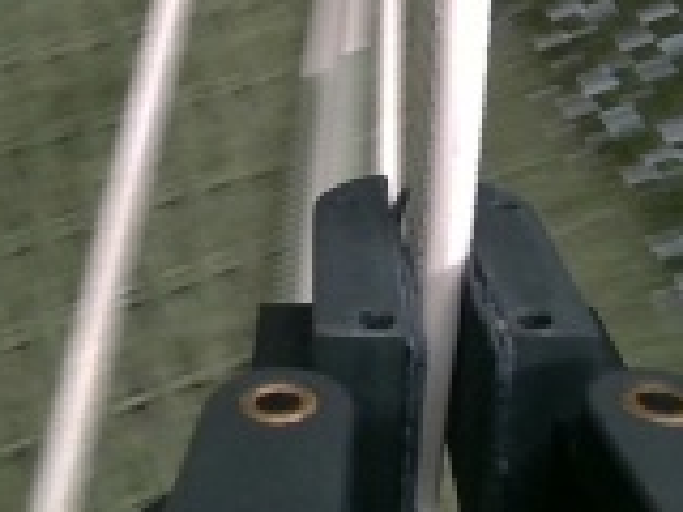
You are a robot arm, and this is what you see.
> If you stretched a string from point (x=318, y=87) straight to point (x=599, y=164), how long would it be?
Close to 8.5 cm.
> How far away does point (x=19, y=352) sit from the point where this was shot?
It's about 21.2 cm away.
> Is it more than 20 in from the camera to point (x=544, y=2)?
no
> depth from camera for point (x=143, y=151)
About 24.2 cm from the camera.
